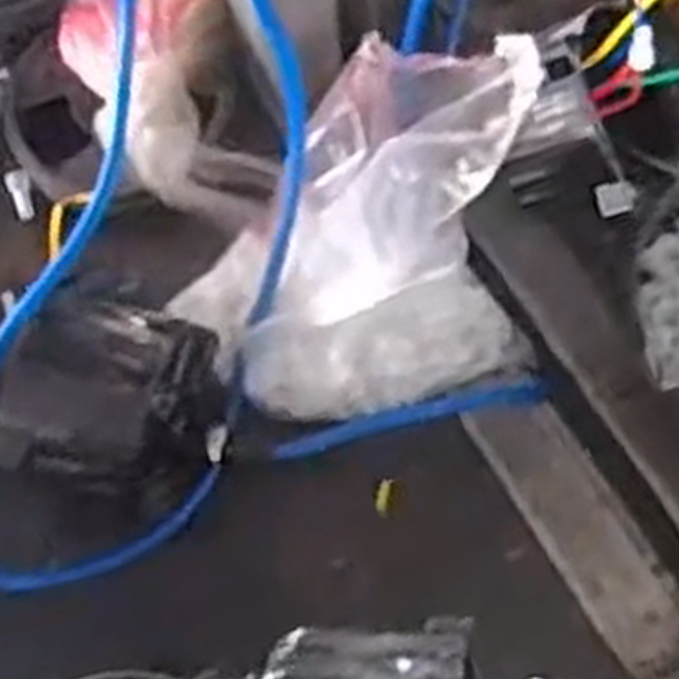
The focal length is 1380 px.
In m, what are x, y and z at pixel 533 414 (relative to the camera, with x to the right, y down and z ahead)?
(0.088, 0.034, 0.630)

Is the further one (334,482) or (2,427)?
(334,482)

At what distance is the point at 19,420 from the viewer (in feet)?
1.831

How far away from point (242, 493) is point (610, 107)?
0.238 meters

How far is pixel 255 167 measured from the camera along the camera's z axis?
66.4 cm

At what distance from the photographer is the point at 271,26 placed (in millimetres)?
545

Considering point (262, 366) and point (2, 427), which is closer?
point (2, 427)

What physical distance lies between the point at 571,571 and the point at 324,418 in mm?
128

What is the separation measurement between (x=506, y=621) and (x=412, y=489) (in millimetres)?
70

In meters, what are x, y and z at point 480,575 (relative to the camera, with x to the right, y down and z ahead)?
(0.062, 0.103, 0.611)

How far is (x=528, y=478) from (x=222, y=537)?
0.139 meters

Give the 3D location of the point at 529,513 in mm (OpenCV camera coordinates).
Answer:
(85, 77, 618)

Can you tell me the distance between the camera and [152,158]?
63.9cm

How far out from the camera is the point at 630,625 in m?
0.600

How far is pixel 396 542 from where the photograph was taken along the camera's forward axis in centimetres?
61.5

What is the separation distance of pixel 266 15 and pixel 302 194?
3.99 inches

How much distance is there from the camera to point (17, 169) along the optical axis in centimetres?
69.1

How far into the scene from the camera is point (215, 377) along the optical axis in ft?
2.108

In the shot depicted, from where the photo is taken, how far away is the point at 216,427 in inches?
24.68

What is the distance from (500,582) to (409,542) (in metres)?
0.043
